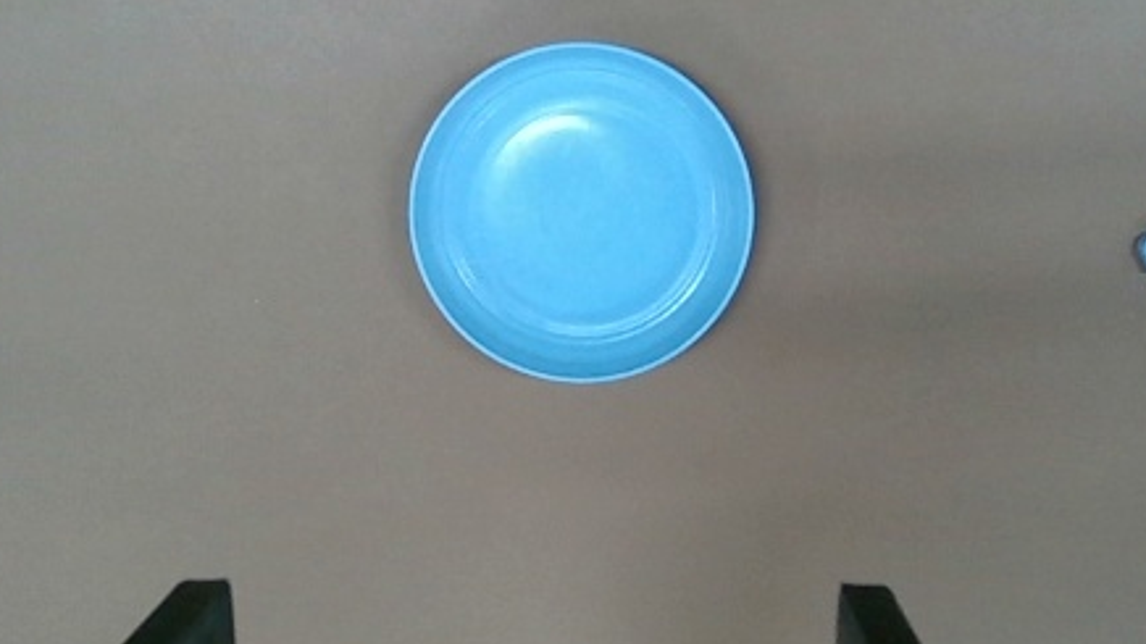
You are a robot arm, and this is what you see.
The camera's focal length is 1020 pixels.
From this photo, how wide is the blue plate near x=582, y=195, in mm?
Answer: About 199 mm.
